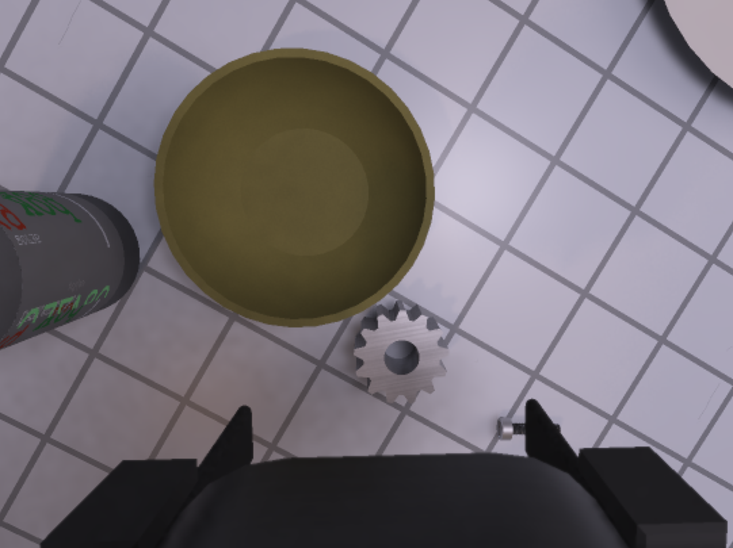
- What's the depth to the bowl at (294, 187) in inches? Number only.
= 9
- Depth to the gear at (404, 368), please. [inches] Number only.
= 9
- What distance separates the bottle at (15, 268) from the camera in inches? Number only.
= 6
- Find the depth of the bolt at (511, 428). [inches] Number only.
= 9
- Which object lies further away from the lens, pixel (14, 207) or pixel (422, 349)?
= pixel (422, 349)
- depth of pixel (10, 30)
[inches] Number only.
= 9
- I'm wondering how far pixel (730, 320) is from the bottle at (15, 268). [inches] Number only.
= 10
